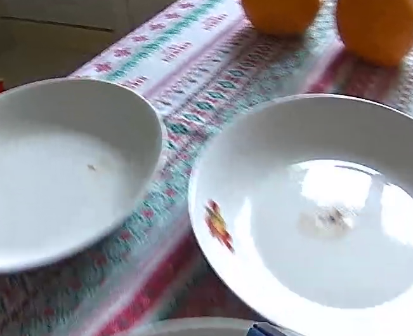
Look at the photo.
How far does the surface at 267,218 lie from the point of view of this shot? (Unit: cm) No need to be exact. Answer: about 28cm
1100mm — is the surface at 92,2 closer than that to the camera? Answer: no
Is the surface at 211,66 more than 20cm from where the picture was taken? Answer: yes
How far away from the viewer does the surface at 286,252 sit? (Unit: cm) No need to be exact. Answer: about 27cm
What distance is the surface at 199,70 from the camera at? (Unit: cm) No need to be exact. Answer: about 41cm
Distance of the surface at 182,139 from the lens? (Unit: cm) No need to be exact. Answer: about 35cm
